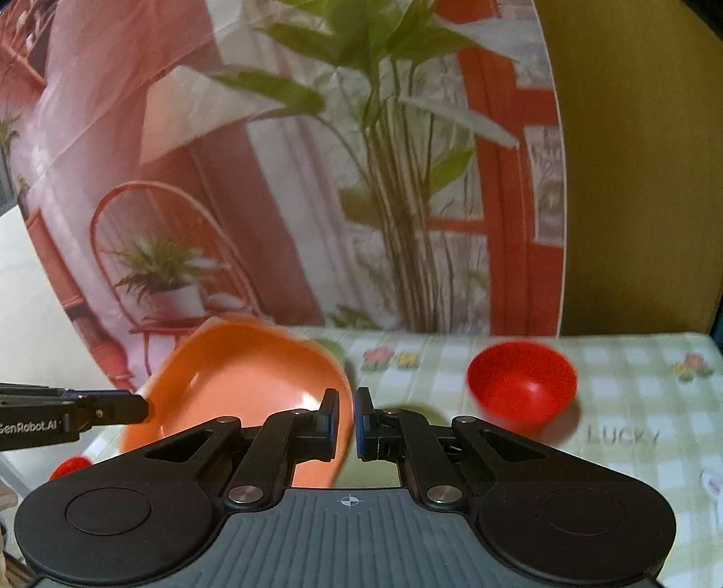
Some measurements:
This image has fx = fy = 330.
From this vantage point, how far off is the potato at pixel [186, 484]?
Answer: I can't spot any potato.
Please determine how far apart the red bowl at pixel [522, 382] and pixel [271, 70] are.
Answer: 48.7cm
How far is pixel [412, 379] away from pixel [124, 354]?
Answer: roughly 85.9cm
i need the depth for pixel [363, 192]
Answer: Pixel [363, 192] sits about 42.4cm away.
